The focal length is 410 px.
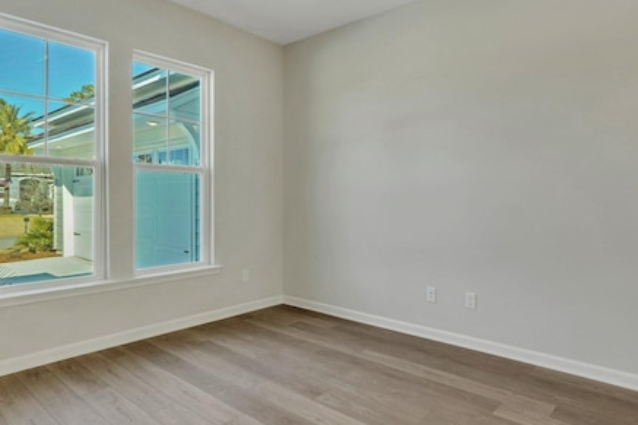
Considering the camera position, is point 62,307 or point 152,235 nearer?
point 62,307

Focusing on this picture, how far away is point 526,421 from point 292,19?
137 inches

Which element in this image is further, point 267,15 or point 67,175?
point 267,15

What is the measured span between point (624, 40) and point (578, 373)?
2.11 meters

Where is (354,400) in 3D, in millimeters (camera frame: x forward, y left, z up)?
(2380, -185, -1057)

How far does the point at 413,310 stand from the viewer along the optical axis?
11.6 feet

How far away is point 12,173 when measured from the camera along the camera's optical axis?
2.57 m

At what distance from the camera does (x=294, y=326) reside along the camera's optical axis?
12.1 ft

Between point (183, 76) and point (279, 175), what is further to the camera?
point (279, 175)

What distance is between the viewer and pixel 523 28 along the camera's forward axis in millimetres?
2952

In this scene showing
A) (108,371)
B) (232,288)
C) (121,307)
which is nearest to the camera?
(108,371)

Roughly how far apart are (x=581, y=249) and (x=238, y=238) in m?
2.76

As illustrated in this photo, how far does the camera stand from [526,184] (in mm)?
2983

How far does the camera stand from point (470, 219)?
323 cm

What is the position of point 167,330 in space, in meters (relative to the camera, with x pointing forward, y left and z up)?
(3.38, 1.29, -0.99)

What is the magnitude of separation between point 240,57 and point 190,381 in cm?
295

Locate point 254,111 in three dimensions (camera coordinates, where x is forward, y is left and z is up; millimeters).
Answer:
(4106, 675, 1044)

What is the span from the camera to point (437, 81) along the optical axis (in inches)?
132

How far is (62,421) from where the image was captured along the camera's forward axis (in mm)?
2018

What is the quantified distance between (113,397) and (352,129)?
2.85 meters

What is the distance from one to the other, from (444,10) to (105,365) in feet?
12.0

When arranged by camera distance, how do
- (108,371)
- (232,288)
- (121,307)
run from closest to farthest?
(108,371) < (121,307) < (232,288)

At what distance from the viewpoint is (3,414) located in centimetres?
205
